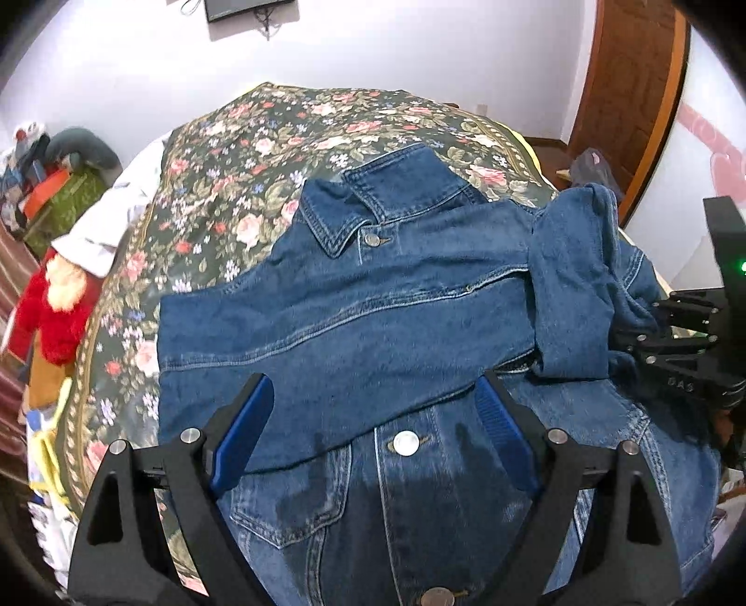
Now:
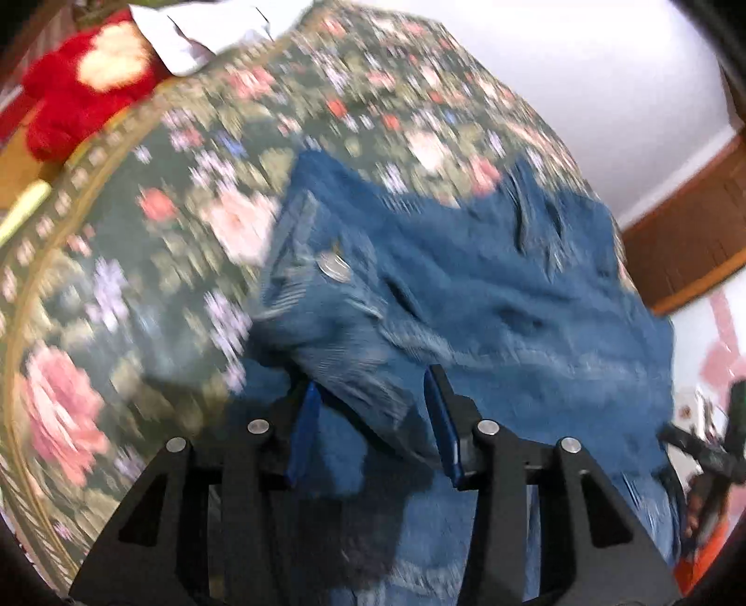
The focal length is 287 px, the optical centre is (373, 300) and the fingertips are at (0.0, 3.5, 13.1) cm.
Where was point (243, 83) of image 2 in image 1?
[131, 270]
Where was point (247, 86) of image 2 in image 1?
[134, 270]
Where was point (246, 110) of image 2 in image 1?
[138, 287]
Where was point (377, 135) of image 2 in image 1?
[214, 245]
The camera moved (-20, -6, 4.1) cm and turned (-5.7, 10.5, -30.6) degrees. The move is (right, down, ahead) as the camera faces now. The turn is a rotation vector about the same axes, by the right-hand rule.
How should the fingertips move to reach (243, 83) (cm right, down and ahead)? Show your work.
Same point in image 1: (131, 270)
Lens distortion: too large to triangulate
Estimated depth ≈ 18.2 cm
Right of the camera ≈ -11.7 cm
Down from the camera ≈ -19.4 cm
Offset = (right, down, depth) - fingertips = (-11.7, -19.4, 18.2) - (0.0, 3.5, 13.1) = (-11.7, -22.9, 5.1) cm
Would the fingertips close on that exact spot? no
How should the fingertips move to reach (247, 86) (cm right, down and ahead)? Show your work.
Same point in image 1: (134, 270)
Lens distortion: too large to triangulate
Estimated depth ≈ 18.5 cm
Right of the camera ≈ -11.3 cm
Down from the camera ≈ -19.2 cm
Offset = (right, down, depth) - fingertips = (-11.3, -19.2, 18.5) - (0.0, 3.5, 13.1) = (-11.3, -22.7, 5.4) cm
Would the fingertips close on that exact spot? no
